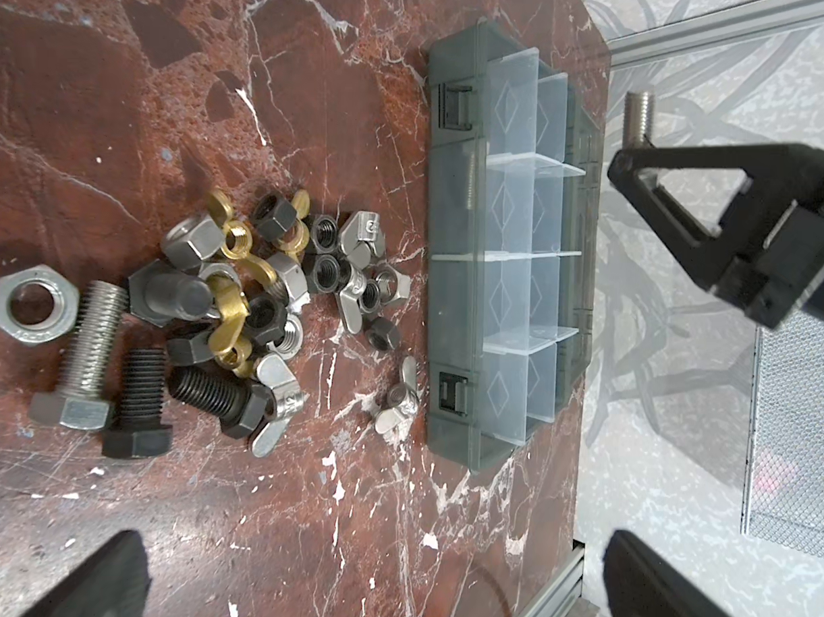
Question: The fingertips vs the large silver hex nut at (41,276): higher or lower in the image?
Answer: In the image, the fingertips appear lower than the large silver hex nut at (41,276).

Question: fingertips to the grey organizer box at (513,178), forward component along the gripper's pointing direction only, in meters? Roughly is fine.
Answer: That'd be 0.30 m.

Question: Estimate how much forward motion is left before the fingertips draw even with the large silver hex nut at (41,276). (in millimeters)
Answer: The large silver hex nut at (41,276): 79 mm.

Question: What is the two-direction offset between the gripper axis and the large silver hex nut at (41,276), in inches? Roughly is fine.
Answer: You'd move 5 in to the left and 1 in up.

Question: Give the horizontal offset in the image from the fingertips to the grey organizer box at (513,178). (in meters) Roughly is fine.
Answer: Probably 0.11 m to the right.

